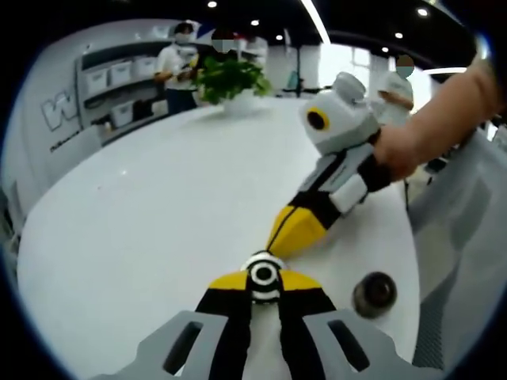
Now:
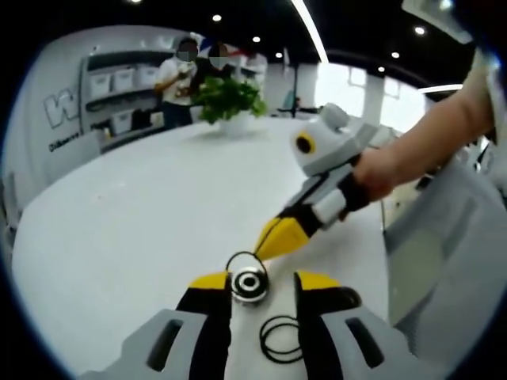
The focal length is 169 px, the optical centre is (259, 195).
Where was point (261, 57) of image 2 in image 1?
[260, 40]
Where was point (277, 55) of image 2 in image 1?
[278, 37]
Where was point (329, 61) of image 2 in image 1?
[332, 42]
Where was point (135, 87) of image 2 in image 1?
[133, 79]
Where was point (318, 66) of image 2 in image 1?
[320, 47]
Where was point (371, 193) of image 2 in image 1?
moved
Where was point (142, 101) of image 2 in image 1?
[143, 92]
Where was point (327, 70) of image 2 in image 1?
[330, 50]
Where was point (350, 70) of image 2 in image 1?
[353, 50]
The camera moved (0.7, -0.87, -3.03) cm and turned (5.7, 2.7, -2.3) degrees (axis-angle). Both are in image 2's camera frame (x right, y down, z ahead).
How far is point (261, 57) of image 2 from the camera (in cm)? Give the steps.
Match in image 1: (260, 40)
Lens distortion: too large to triangulate
Depth by eye ≈ 318.0 cm
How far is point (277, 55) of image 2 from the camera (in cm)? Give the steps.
Match in image 1: (278, 37)
Lens distortion: too large to triangulate
Depth by eye ≈ 356.5 cm
